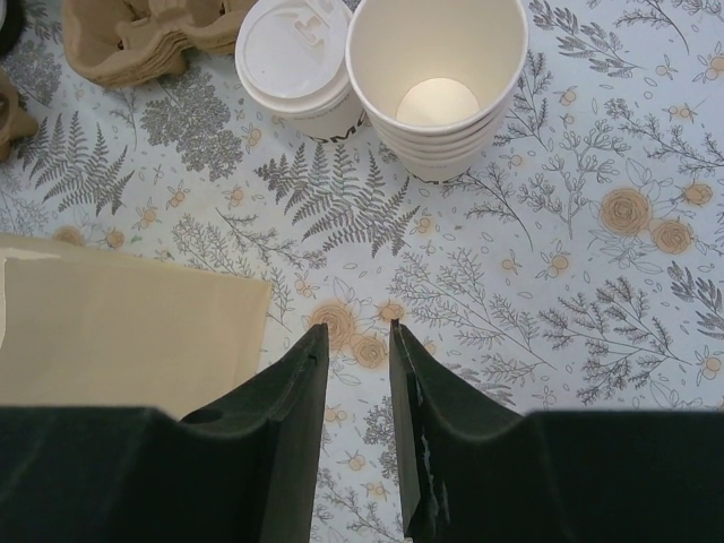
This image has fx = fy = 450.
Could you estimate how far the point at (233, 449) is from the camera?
4.5 cm.

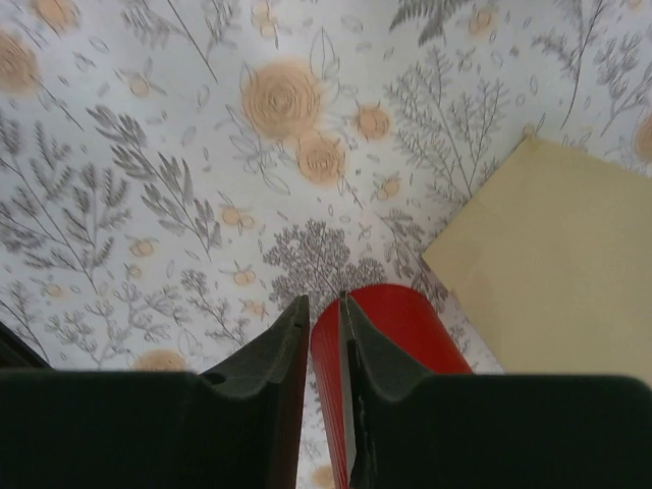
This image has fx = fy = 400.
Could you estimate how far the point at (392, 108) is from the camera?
24.1 cm.

